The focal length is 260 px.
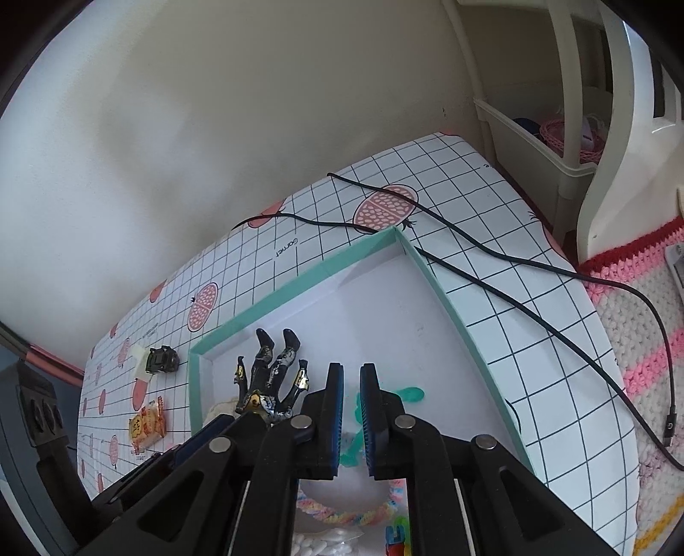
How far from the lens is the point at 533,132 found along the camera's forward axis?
0.246m

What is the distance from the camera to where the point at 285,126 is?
31.5 centimetres

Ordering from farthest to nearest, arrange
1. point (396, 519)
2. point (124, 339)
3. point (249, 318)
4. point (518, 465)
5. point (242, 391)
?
point (124, 339)
point (249, 318)
point (242, 391)
point (396, 519)
point (518, 465)

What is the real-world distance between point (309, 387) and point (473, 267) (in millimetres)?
152

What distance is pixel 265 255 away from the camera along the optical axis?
0.297 meters

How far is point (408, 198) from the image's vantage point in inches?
9.01

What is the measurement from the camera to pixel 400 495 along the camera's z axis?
0.123m

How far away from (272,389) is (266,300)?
3.10 inches

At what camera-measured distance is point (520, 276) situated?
0.158 metres

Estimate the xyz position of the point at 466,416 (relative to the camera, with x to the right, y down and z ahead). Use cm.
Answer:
(7.1, 6.8, 13.5)

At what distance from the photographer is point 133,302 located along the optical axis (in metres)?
0.564

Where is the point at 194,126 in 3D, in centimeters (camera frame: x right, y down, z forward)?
(-22.7, -26.0, 27.7)

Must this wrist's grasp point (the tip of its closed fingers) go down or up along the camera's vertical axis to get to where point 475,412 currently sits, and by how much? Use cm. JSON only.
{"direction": "down", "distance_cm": 3.0}

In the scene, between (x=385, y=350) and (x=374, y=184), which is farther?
(x=374, y=184)

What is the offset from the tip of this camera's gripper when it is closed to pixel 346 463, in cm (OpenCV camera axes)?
(-0.1, 6.1, 0.7)

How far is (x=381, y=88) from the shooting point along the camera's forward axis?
0.278m

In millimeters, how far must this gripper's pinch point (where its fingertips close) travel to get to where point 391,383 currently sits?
49

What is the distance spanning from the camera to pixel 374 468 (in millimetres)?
65

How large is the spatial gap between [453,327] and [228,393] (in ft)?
0.674

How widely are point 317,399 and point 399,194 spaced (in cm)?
20.9

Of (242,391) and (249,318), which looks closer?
(242,391)

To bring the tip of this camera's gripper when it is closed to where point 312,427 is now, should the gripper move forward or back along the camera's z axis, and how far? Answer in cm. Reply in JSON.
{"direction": "back", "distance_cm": 5.2}

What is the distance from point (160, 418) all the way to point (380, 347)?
28.3 centimetres

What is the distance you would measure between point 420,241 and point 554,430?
176 millimetres

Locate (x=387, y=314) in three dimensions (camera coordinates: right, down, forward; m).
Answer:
(0.029, 0.009, 0.190)

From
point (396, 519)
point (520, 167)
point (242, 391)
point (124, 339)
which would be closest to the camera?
point (396, 519)

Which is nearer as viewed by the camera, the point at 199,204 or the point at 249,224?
the point at 249,224
